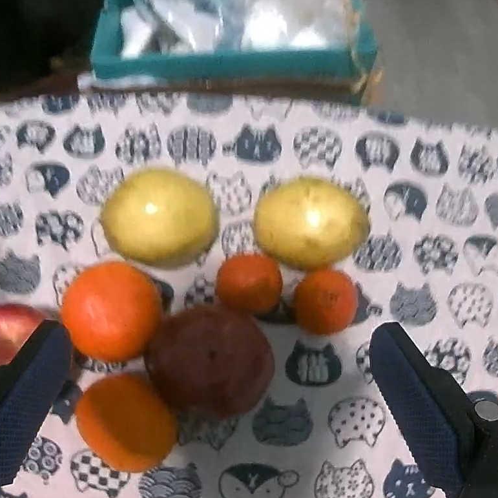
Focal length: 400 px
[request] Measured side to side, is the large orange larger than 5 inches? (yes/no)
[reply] no
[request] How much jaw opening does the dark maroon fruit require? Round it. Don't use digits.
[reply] three inches
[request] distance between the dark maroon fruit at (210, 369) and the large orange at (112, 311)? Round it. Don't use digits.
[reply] three inches
